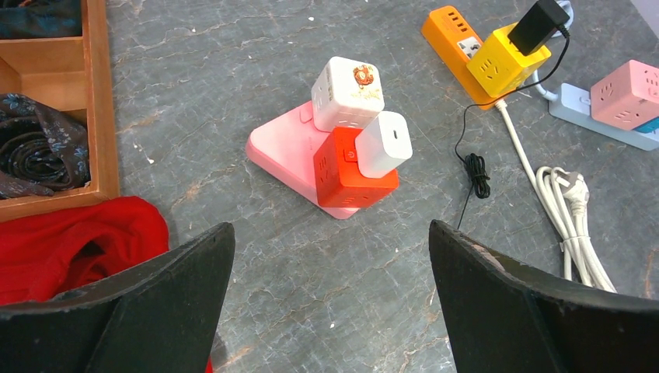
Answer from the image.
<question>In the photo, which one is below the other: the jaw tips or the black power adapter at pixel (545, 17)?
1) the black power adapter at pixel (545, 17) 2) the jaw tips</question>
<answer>2) the jaw tips</answer>
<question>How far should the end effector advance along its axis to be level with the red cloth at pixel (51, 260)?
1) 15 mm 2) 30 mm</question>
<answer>2) 30 mm</answer>
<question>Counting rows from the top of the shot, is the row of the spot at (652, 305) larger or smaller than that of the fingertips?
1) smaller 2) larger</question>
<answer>2) larger</answer>
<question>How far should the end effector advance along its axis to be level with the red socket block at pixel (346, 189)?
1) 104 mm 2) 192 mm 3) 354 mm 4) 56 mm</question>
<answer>1) 104 mm</answer>
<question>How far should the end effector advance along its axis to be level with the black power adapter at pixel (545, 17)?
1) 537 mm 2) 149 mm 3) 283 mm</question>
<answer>3) 283 mm</answer>
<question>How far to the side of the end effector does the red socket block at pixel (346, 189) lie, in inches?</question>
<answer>right: 0.5 in</answer>
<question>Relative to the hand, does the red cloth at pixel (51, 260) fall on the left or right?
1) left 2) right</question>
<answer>1) left</answer>
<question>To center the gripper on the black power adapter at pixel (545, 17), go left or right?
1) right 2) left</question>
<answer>1) right</answer>
